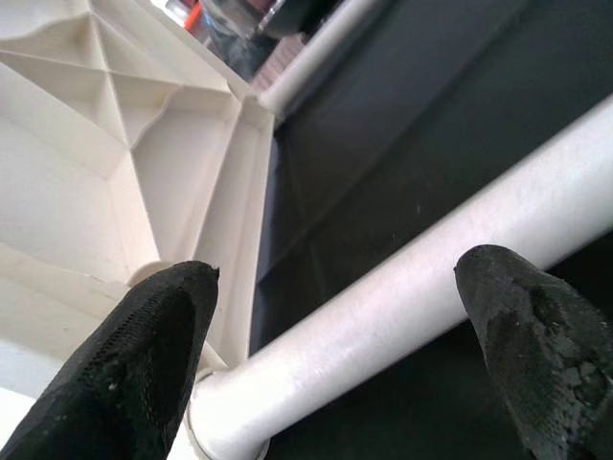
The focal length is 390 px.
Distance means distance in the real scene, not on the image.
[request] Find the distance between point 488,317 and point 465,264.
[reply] about 1.7 centimeters
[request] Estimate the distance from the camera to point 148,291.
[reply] about 7.6 centimeters
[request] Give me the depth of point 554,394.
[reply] about 6.4 centimeters
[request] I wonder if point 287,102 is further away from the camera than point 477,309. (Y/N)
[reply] Y
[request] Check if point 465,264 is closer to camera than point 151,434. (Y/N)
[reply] N
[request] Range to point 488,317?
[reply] about 8.6 centimeters
